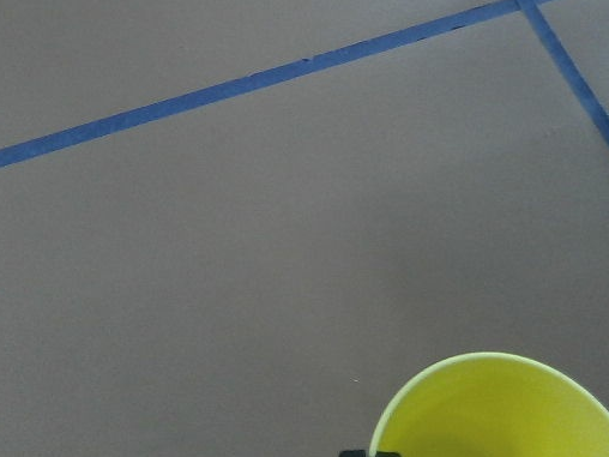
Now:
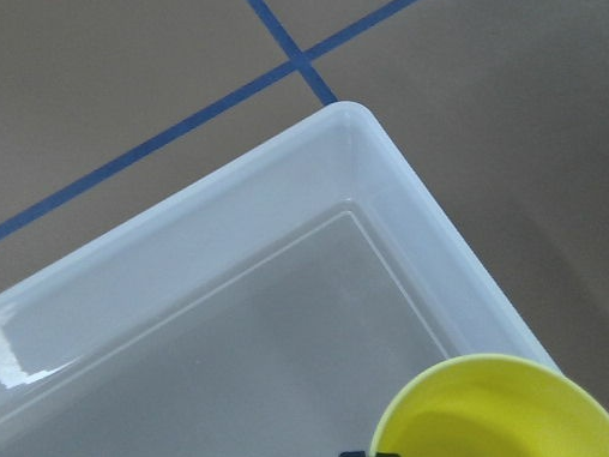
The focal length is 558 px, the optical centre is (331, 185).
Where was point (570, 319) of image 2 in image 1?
out of view
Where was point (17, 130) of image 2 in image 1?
out of view
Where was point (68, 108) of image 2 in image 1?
out of view
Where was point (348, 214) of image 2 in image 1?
out of view
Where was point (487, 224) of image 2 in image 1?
out of view
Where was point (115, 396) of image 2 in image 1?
out of view
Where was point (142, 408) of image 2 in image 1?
out of view
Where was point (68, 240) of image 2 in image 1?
out of view
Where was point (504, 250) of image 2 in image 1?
out of view
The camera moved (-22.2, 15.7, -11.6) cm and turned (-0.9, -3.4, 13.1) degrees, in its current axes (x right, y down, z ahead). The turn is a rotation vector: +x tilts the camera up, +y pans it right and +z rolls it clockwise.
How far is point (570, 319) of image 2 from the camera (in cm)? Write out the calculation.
Same point in image 1: out of view, so can't triangulate
Estimated depth ≈ 30.8 cm
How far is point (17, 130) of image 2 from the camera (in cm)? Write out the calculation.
Same point in image 1: out of view, so can't triangulate
Estimated depth ≈ 38.5 cm
